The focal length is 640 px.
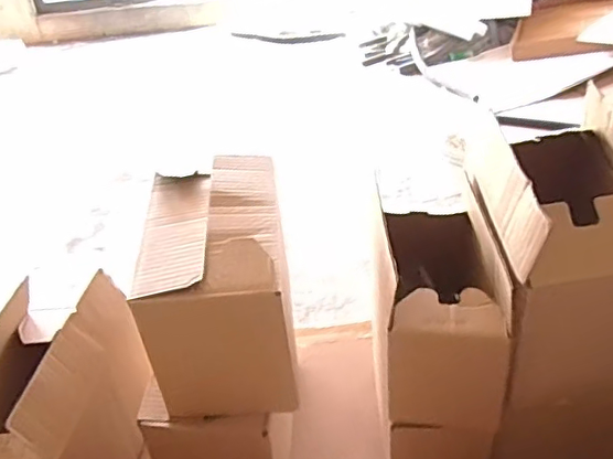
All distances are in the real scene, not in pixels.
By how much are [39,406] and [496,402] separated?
0.434 m

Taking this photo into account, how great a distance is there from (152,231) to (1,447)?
0.264 m

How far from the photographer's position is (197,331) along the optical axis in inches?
22.30

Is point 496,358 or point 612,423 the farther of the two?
point 612,423

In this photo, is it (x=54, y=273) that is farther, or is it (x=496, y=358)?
(x=54, y=273)

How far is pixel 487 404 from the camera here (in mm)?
596

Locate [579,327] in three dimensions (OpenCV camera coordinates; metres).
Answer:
(0.310, 0.111, 0.721)

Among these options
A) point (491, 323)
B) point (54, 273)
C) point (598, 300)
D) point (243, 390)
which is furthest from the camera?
point (54, 273)

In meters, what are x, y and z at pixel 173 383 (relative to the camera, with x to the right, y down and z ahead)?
(-0.126, 0.146, 0.603)

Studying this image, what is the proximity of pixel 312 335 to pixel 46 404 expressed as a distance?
40.4 centimetres

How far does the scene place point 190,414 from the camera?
627 mm

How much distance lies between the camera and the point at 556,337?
2.426 ft

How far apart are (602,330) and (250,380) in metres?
0.396

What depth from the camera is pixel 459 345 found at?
1.832ft

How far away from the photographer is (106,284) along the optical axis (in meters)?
0.735

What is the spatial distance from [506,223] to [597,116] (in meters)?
0.182

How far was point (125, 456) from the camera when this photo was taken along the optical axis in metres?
0.735

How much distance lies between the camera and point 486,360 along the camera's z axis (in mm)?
562

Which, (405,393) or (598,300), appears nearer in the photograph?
(405,393)

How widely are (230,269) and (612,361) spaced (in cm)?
44.8

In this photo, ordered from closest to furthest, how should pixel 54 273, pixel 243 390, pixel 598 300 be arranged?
1. pixel 243 390
2. pixel 598 300
3. pixel 54 273

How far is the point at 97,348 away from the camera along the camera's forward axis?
713mm

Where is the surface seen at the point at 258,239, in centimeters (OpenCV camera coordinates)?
(-4.3, 0.9, 57.3)
